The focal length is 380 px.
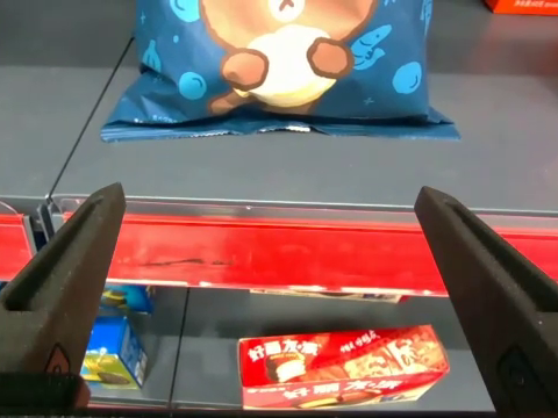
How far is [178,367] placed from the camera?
496 mm

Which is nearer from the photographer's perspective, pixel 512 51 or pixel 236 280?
pixel 236 280

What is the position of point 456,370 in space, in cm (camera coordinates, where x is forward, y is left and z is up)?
(52.5, -23.4, -21.6)

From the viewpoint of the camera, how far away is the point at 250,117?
0.786 ft

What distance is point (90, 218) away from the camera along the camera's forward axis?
98 mm

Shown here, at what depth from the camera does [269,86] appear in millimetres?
205

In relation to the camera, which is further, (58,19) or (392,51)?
(58,19)

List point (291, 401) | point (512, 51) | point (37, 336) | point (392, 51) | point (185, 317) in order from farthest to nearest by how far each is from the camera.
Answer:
point (185, 317)
point (291, 401)
point (512, 51)
point (392, 51)
point (37, 336)

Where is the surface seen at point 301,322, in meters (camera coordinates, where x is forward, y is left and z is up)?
(0.548, -0.031, -0.162)

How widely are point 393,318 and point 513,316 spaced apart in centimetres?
50.5

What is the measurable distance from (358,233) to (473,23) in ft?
0.888

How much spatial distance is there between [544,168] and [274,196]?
154 millimetres

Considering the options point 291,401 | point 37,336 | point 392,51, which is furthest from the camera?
point 291,401

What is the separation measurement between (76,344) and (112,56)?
0.268m

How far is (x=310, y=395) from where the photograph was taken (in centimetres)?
45.2

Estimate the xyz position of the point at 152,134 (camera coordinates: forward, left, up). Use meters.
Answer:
(0.226, 0.077, 0.046)

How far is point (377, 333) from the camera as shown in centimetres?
48.3

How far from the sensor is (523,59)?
0.311 meters

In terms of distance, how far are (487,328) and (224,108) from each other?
17.0cm

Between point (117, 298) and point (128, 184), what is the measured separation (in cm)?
37.5

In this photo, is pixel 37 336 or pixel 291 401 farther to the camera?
pixel 291 401

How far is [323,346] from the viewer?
0.465 metres

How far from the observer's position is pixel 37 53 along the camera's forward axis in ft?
0.943
